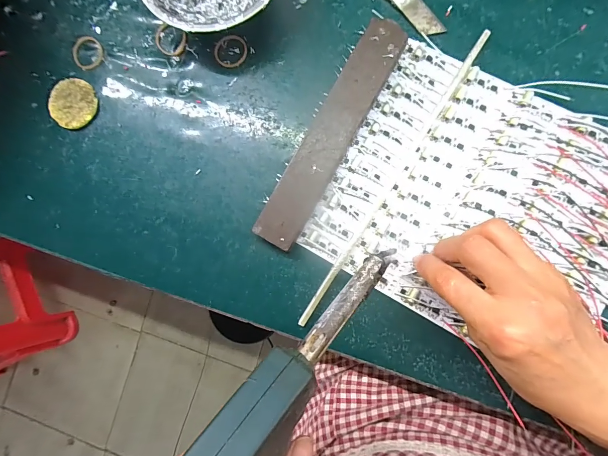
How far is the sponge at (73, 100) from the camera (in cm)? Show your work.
Endpoints: (73, 77), (73, 130)
Physical span ≈ 4.8 cm
Apparent span = 130 - 77 = 53 px
Focal length ≈ 320 px
Distance = focal length × physical span / apparent span = 320 × 4.8 / 53 = 29.0 cm
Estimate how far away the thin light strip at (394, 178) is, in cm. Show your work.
Endpoints: (489, 29), (302, 326)
Physical span ≈ 28.5 cm
Apparent span = √((489 - 302)² + (326 - 29)²) = 351 px
Distance = focal length × physical span / apparent span = 320 × 28.5 / 351 = 26.0 cm
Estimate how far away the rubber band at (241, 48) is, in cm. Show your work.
Endpoints: (213, 51), (248, 51)
Physical span ≈ 3.1 cm
Apparent span = 248 - 213 = 35 px
Distance = focal length × physical span / apparent span = 320 × 3.1 / 35 = 28.3 cm
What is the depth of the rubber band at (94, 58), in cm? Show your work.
Endpoints: (88, 36), (88, 70)
Physical span ≈ 3.2 cm
Apparent span = 70 - 36 = 34 px
Distance = focal length × physical span / apparent span = 320 × 3.2 / 34 = 30.1 cm
